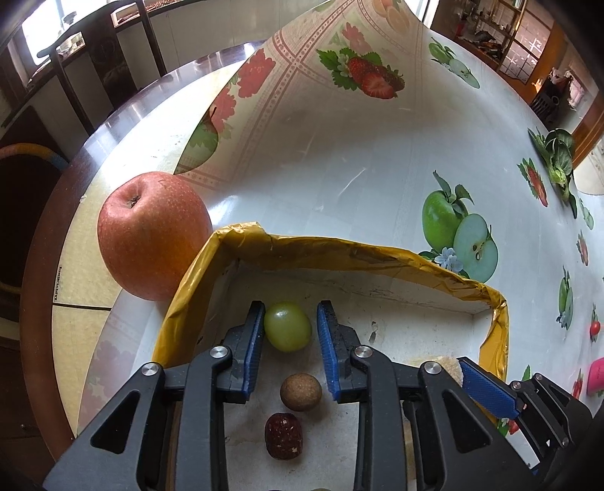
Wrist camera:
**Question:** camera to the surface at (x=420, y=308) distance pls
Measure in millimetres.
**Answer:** It's about 132 millimetres away.

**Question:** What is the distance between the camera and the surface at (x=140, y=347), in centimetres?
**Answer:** I'd say 12.4 centimetres.

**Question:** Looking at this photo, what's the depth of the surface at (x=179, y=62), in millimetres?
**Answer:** That's 684 millimetres.

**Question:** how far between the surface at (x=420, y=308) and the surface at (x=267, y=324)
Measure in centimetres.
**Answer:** Straight line: 10.0 centimetres.

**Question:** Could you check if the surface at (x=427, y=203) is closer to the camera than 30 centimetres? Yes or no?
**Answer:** Yes

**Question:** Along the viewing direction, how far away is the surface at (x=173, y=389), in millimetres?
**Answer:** Maybe 59 millimetres.

